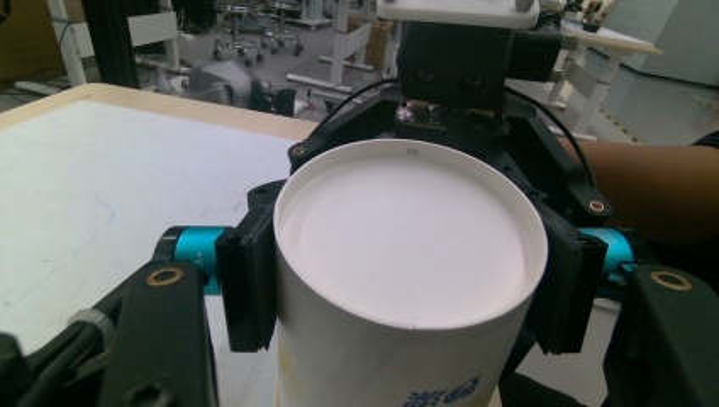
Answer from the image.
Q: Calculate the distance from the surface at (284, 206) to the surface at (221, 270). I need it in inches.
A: 0.8 inches.
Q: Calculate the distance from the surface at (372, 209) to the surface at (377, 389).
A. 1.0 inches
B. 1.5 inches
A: B.
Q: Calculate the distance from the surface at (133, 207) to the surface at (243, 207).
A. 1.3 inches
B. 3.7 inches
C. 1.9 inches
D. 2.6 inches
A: B.
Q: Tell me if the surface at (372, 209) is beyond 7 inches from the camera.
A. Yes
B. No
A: B.
